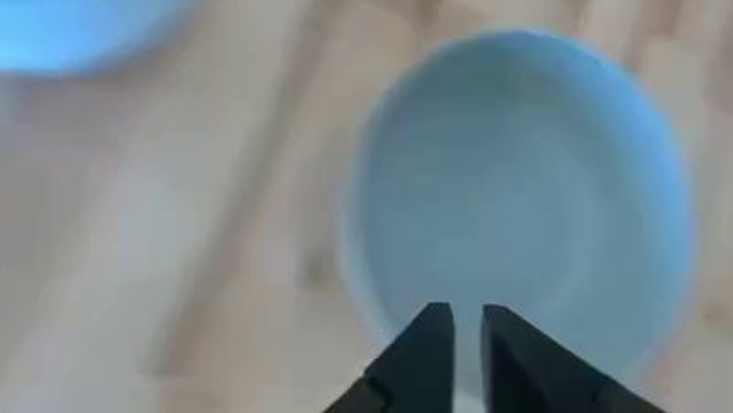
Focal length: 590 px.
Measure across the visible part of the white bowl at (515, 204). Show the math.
Actual size ≈ 16.0 cm
Edge pixels: (342, 221), (687, 201)
Size in pixels = √((687 − 342)² + (221 − 201)²) = 346 px
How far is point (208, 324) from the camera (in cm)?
25.9
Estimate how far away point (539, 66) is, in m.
0.269
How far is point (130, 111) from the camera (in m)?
0.255
